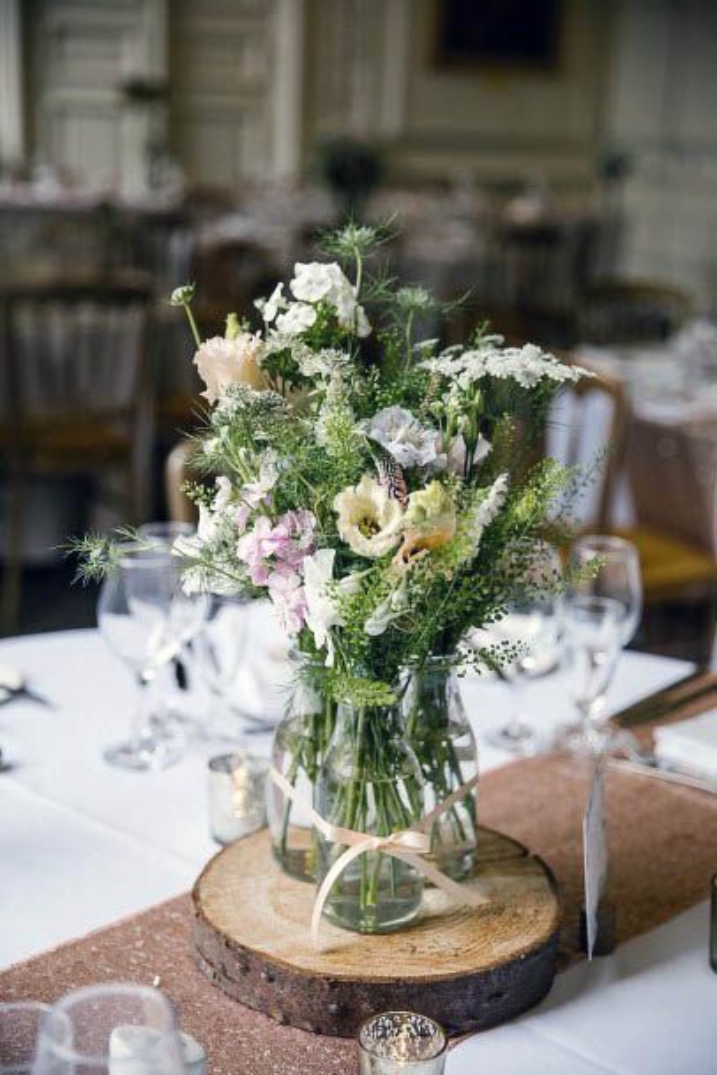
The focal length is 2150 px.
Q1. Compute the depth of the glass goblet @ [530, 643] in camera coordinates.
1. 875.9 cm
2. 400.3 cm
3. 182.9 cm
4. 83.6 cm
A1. 3

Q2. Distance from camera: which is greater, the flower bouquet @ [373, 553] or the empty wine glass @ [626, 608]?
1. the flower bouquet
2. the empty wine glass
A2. 2

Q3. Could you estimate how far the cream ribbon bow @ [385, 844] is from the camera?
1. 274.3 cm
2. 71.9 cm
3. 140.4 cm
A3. 3

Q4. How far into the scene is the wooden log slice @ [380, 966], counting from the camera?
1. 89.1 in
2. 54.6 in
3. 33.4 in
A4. 2

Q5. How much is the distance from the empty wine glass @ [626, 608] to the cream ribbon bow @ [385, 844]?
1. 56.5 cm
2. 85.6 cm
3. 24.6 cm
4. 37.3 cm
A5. 1

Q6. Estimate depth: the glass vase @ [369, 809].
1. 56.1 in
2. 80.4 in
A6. 1

